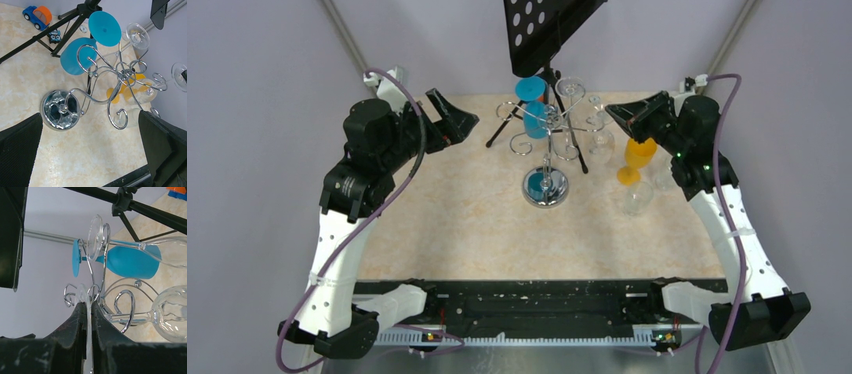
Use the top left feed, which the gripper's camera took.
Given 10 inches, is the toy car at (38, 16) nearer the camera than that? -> No.
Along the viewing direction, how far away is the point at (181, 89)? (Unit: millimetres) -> 377
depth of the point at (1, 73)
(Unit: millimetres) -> 518
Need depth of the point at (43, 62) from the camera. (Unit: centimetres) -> 61
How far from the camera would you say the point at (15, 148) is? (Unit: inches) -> 4
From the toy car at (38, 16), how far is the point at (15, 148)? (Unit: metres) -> 0.63
